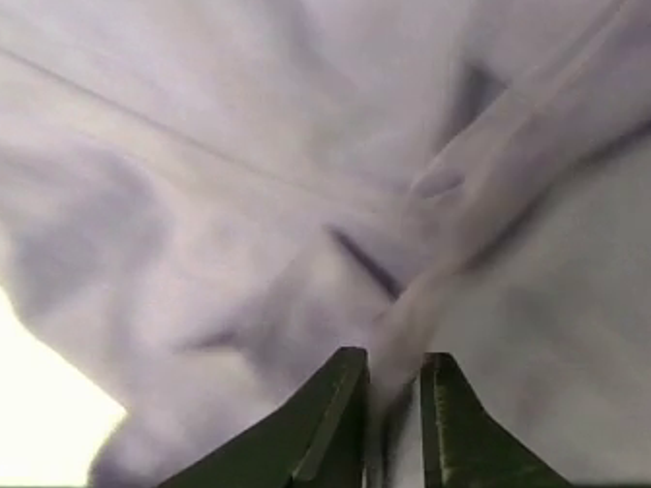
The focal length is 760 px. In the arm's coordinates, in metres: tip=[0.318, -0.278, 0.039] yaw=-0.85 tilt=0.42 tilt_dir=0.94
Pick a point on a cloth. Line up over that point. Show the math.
Cloth: at (155, 61)
Spot straight below the gripper: (403, 323)
Offset right in the picture: about -0.049 m
Offset up in the picture: about 0.054 m
Picture right, in the arm's axes = (cos(yaw), sin(yaw)) = (cos(-0.85), sin(-0.85)) = (0.660, -0.751)
Picture up, in the arm's axes = (-sin(yaw), cos(yaw)) = (0.751, 0.660)
Move = offset right * picture right + offset up * picture up = -0.049 * (0.660, -0.751) + 0.054 * (0.751, 0.660) = (0.008, 0.072) m
New position = tip + move = (0.318, -0.278) + (0.008, 0.072) = (0.326, -0.206) m
Distance to move = sqrt(0.008^2 + 0.072^2) = 0.072 m
Lined up already (within 0.02 m)? 0.072 >= 0.02, so no
